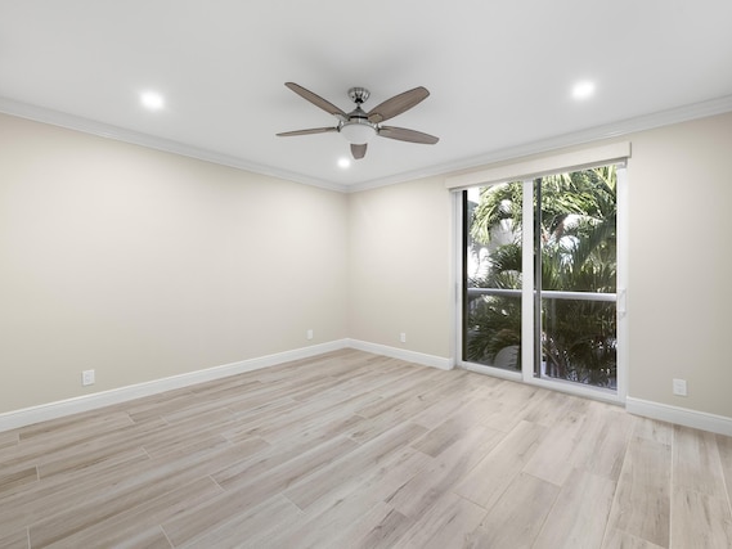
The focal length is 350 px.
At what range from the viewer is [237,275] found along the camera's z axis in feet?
13.5

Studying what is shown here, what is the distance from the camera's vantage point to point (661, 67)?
222 cm

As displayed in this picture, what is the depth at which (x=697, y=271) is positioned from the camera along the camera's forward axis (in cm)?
273

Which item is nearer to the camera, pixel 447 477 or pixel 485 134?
pixel 447 477

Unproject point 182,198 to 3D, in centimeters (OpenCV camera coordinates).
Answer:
(-194, -80, 365)

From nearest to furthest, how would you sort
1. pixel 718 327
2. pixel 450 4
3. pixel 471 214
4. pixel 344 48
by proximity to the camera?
1. pixel 450 4
2. pixel 344 48
3. pixel 718 327
4. pixel 471 214

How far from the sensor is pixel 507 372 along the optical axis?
394 centimetres

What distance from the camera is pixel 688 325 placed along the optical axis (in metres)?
2.78

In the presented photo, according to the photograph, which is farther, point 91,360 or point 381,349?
point 381,349

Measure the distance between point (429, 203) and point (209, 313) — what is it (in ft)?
9.72

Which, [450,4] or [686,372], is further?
[686,372]

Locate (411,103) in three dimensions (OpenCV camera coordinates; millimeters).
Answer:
(283, -1081, 2197)

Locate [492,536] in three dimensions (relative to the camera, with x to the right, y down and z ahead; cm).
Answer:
(59, 122, 162)

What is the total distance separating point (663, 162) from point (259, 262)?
4.14m

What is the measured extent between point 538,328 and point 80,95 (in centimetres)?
456

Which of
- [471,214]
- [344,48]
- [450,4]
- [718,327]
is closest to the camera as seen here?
[450,4]

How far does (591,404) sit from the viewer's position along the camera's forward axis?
321 cm

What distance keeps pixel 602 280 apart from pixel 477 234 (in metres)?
1.41

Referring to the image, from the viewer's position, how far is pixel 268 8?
5.70 ft

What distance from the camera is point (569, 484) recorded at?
202 cm

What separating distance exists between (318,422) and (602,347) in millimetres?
2771

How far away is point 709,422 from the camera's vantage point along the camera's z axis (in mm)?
2675

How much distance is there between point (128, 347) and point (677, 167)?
16.5 feet
